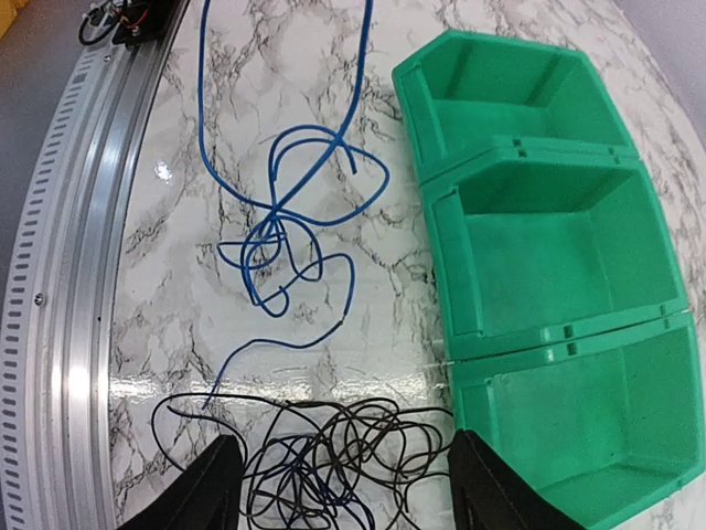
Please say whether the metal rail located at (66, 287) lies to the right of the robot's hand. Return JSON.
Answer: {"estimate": false}
